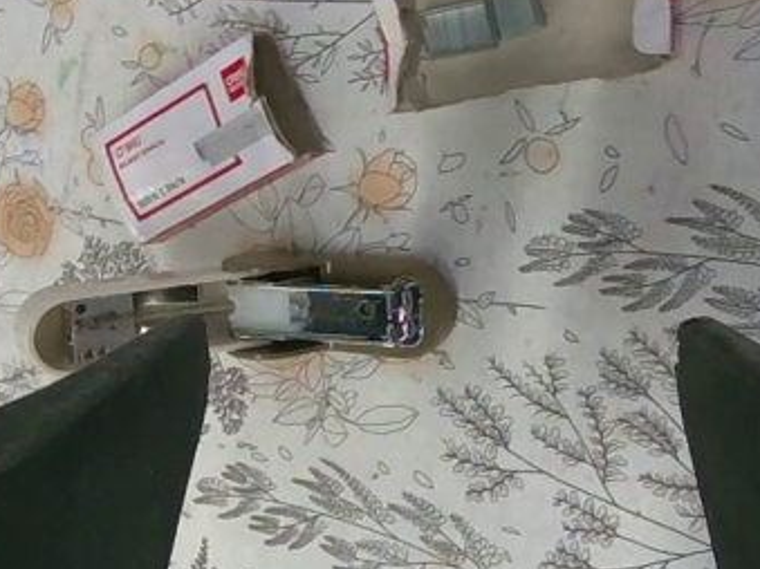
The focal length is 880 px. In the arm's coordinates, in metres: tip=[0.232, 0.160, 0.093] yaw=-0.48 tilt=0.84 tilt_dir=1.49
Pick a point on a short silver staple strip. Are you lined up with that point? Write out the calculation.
Short silver staple strip: at (483, 23)
Where the gripper would land if lowered straight down: (582, 264)
Error right in the image ≈ -0.024 m
Error up in the image ≈ 0.062 m
Image right, in the arm's axes = (cos(yaw), sin(yaw)) = (cos(-0.48), sin(-0.48)) = (0.887, -0.462)
Image up, in the arm's axes = (-sin(yaw), cos(yaw)) = (0.462, 0.887)
Move = error right * image right + error up * image up = -0.024 * (0.887, -0.462) + 0.062 * (0.462, 0.887) = (0.007, 0.066) m
Goal = tip + move = (0.232, 0.160) + (0.007, 0.066) = (0.239, 0.226) m
Distance to move = sqrt(0.007^2 + 0.066^2) = 0.066 m
Lined up (within 0.02 m)? 0.066 >= 0.02, so no
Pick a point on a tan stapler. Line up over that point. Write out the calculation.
Tan stapler: at (247, 316)
Where the gripper would land if lowered straight down: (582, 264)
Error right in the image ≈ -0.090 m
Error up in the image ≈ -0.018 m
Image right, in the arm's axes = (cos(yaw), sin(yaw)) = (cos(-0.48), sin(-0.48)) = (0.887, -0.462)
Image up, in the arm's axes = (-sin(yaw), cos(yaw)) = (0.462, 0.887)
Move = error right * image right + error up * image up = -0.090 * (0.887, -0.462) + (-0.018) * (0.462, 0.887) = (-0.088, 0.026) m
Goal = tip + move = (0.232, 0.160) + (-0.088, 0.026) = (0.144, 0.186) m
Distance to move = sqrt((-0.088)^2 + 0.026^2) = 0.092 m
Already lined up (within 0.02 m)? 0.092 >= 0.02, so no
